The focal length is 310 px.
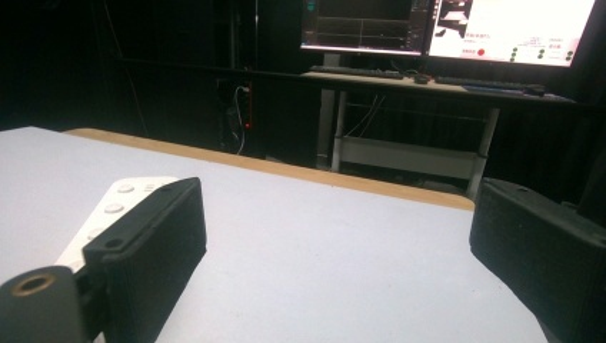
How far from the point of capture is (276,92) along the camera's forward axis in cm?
218.6

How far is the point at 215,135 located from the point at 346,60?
2.840ft

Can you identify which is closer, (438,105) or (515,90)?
(515,90)

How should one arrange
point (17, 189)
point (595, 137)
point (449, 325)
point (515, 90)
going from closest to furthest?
point (449, 325), point (17, 189), point (515, 90), point (595, 137)

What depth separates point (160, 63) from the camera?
4.283ft

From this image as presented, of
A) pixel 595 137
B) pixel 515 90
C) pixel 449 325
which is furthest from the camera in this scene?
pixel 595 137

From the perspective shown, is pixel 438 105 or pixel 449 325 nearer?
pixel 449 325

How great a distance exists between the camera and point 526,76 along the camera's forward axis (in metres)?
1.578

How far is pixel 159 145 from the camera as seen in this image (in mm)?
618

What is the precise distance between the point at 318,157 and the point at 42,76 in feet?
4.952

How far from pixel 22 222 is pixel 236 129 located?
6.329 ft

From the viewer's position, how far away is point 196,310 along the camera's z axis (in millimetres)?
219

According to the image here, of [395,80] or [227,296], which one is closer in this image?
[227,296]

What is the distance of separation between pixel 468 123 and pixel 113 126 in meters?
1.931

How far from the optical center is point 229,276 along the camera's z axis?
0.255 m

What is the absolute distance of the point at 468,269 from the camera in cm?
28.6

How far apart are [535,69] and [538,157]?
62.5 cm

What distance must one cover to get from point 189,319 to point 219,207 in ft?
0.537

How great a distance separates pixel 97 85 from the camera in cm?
129.0

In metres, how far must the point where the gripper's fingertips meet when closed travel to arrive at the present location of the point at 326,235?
0.222

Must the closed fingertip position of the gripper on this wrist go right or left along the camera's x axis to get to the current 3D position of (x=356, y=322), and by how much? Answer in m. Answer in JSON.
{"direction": "right", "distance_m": 0.030}

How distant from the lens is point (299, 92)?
2108mm

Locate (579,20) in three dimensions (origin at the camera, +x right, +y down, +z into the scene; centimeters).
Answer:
(117.6, -64.0, 131.5)

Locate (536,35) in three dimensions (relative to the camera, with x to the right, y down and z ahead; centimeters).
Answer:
(105.1, -61.3, 138.4)

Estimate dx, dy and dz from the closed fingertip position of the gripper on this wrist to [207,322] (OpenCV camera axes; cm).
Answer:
(-7.4, 9.7, 9.9)

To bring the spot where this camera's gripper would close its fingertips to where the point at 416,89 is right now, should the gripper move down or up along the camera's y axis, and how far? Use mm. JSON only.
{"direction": "up", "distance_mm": 295}

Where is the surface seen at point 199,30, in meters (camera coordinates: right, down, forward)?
(-0.528, -0.720, 1.582)
